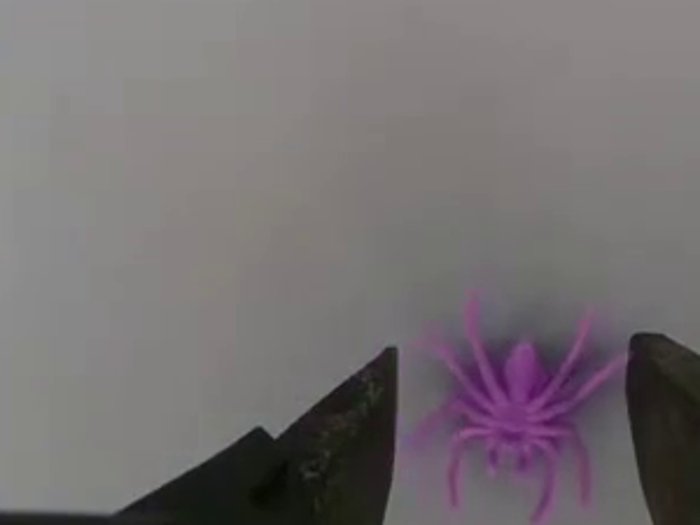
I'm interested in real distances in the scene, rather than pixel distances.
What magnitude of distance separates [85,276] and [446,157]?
0.060m

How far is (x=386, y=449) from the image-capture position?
0.090 m

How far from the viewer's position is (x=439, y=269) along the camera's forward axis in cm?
11.3

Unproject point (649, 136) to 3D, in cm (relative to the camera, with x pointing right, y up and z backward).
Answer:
(4.4, 1.9, -10.7)

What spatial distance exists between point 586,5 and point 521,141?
0.022m

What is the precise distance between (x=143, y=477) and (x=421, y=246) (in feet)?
0.188

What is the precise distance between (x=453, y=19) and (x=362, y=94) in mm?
18

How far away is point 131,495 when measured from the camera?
0.124 m

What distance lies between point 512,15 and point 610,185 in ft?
0.096

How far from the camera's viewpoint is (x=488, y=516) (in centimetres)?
11.4

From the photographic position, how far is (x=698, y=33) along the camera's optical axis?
0.105 m

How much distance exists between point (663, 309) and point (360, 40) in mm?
61

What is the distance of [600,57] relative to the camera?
10.8cm

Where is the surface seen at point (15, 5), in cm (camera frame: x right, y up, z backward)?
(-5.2, 4.1, -12.4)

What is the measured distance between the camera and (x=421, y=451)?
115mm

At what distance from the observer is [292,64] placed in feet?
0.380

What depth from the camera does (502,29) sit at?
110 millimetres

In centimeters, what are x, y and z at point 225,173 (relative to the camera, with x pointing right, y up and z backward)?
(-1.9, 1.4, -11.9)
